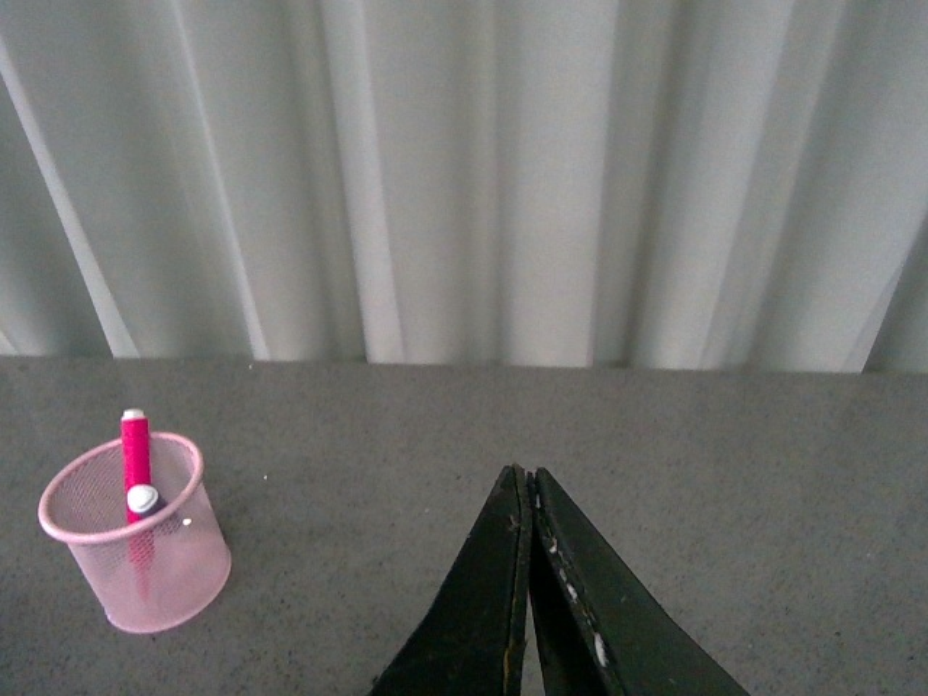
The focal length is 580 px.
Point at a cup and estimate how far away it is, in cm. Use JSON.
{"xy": [155, 569], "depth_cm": 34.1}
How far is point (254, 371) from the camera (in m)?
0.635
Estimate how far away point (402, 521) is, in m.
0.450
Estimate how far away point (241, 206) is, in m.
0.546
